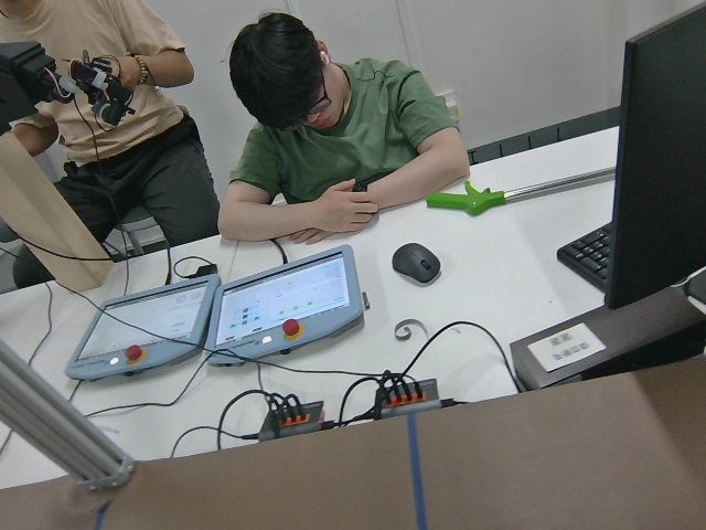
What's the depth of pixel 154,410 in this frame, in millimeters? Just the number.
888
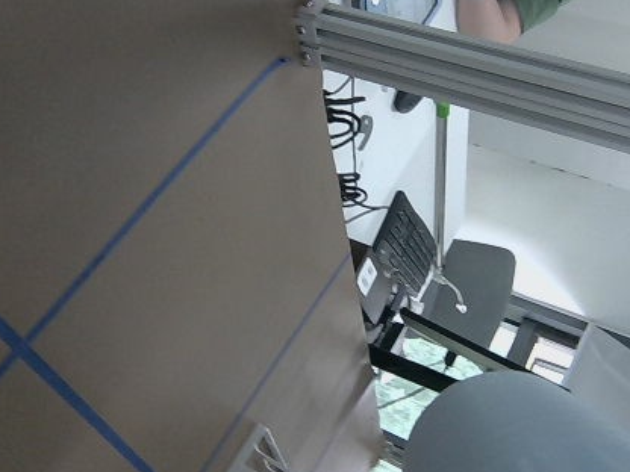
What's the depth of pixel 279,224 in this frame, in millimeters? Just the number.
792
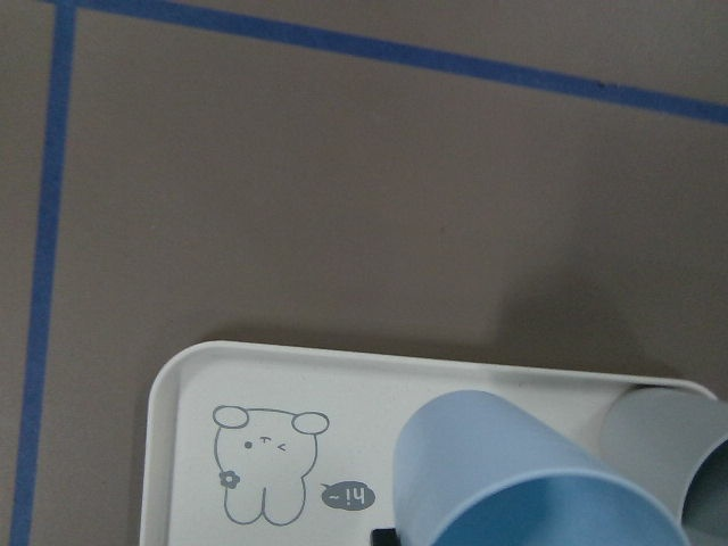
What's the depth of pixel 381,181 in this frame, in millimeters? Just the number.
271
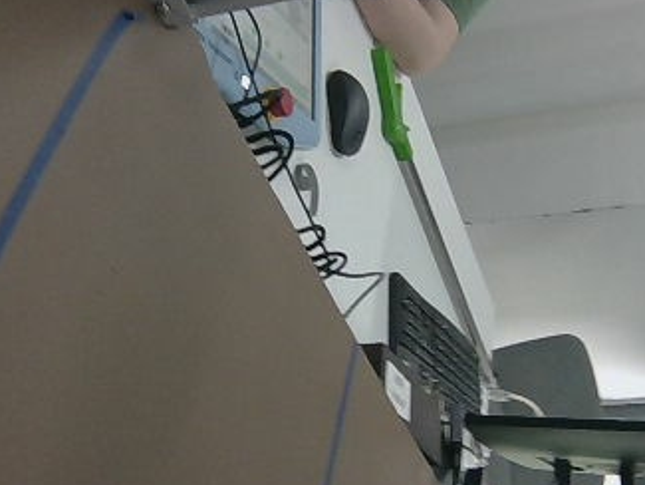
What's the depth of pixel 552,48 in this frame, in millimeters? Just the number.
2752
